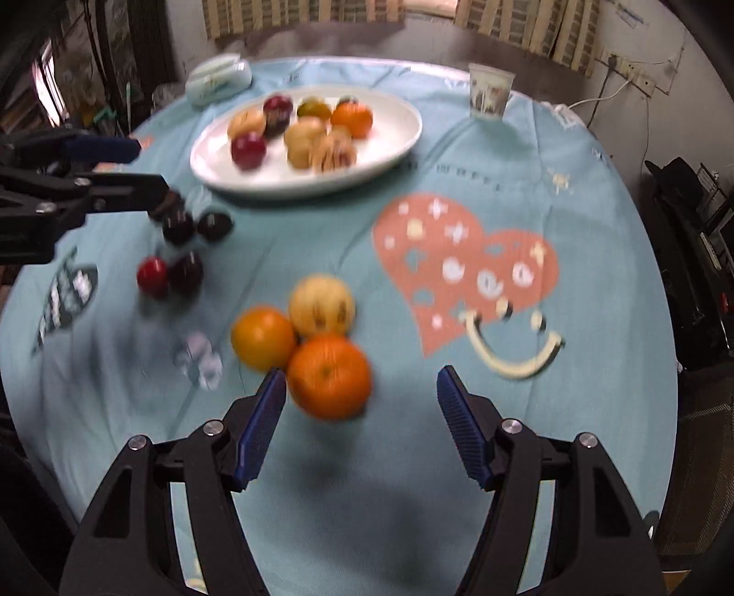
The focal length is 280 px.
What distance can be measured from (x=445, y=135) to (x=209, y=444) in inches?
14.16

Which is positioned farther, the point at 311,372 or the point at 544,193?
the point at 544,193

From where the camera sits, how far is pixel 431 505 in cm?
12.3

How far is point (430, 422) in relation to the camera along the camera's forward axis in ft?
0.483

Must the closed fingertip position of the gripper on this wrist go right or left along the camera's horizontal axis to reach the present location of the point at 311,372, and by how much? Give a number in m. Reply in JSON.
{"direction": "left", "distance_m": 0.026}

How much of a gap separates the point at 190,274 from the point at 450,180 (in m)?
0.241

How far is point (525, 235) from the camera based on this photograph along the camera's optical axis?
0.685 feet

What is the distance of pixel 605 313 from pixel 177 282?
341mm

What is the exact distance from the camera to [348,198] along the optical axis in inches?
9.08

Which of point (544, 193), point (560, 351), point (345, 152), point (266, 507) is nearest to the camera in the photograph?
point (266, 507)

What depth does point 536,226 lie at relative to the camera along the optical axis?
0.699 ft

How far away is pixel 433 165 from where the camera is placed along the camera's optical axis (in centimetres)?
25.9

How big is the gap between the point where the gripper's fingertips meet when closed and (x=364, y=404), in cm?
2.1

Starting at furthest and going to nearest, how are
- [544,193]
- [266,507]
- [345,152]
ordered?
[544,193], [345,152], [266,507]

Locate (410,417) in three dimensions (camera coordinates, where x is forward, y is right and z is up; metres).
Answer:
(0.149, 0.027, -0.067)

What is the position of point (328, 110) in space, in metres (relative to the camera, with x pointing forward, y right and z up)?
(0.275, -0.040, 0.221)

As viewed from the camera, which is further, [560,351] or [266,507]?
[560,351]

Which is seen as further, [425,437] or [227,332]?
[227,332]

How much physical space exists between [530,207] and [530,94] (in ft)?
3.044

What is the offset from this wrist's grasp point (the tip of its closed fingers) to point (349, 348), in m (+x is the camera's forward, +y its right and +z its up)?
(0.013, -0.008, 0.012)

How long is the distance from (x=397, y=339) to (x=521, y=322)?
91 millimetres

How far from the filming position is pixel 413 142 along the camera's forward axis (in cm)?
22.4

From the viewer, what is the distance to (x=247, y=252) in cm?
20.5

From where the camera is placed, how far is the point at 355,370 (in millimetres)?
136

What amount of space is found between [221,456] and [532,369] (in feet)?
0.586

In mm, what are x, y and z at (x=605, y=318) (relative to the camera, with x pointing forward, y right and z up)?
(167, 199, -16)

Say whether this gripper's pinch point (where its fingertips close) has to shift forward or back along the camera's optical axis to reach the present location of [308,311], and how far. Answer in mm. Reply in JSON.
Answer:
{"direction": "forward", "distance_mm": 22}
